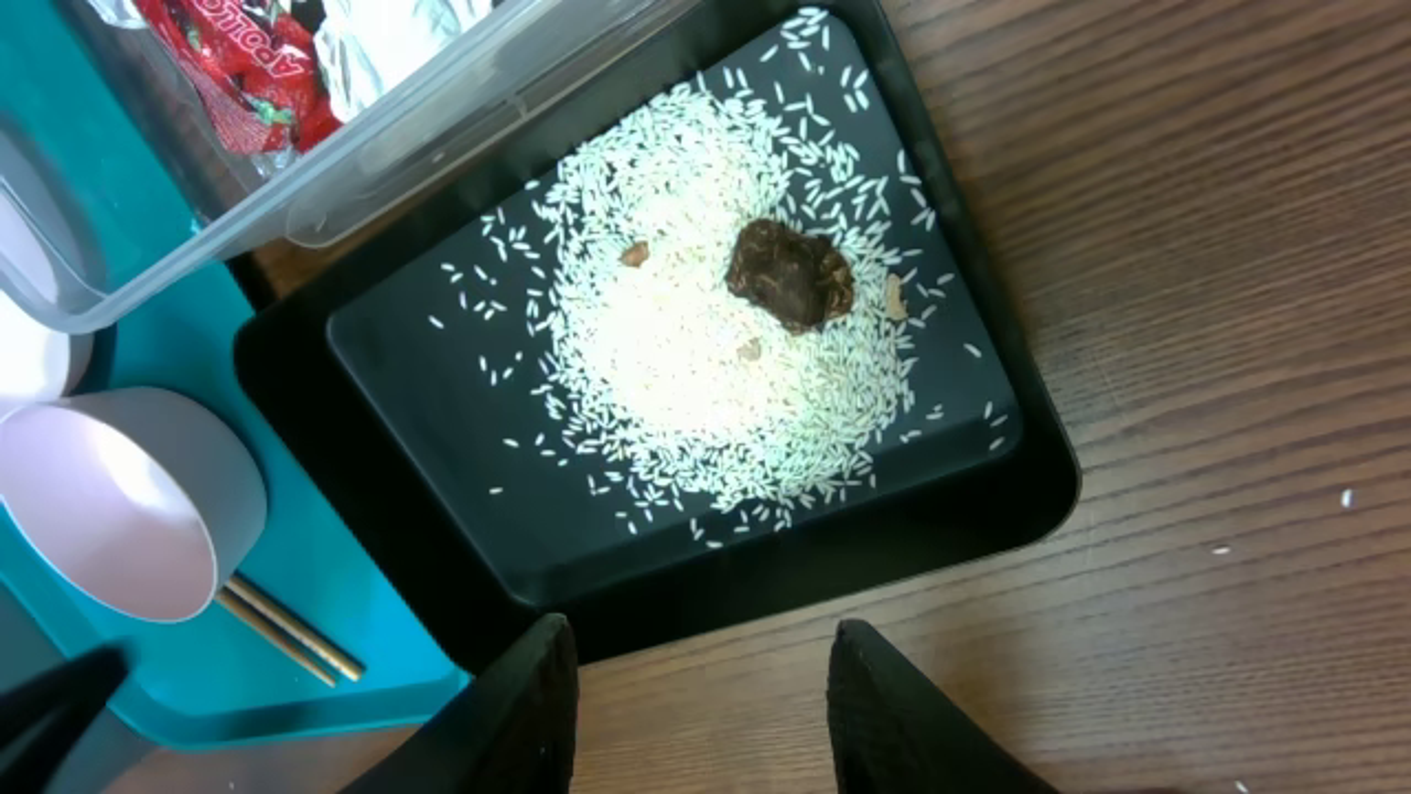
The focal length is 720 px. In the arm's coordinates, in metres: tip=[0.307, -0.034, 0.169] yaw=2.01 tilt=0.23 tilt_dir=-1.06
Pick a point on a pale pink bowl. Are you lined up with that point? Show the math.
Pale pink bowl: at (128, 475)
Going straight down, the gripper lands at: (812, 303)
Offset right in the picture ~ -0.317 m
Offset up in the picture ~ -0.110 m
Picture right, in the arm's axes = (cos(yaw), sin(yaw)) = (cos(2.01), sin(2.01)) = (-0.425, 0.905)
Picture up, in the arm's axes = (-sin(yaw), cos(yaw)) = (-0.905, -0.425)
Move = offset right * picture right + offset up * picture up = -0.317 * (-0.425, 0.905) + (-0.110) * (-0.905, -0.425) = (0.234, -0.240) m
Goal = tip + move = (0.307, -0.034) + (0.234, -0.240) = (0.541, -0.274) m
Distance to move = sqrt(0.234**2 + (-0.240)**2) = 0.335 m
Lined up (within 0.02 m)? 0.335 >= 0.02, so no
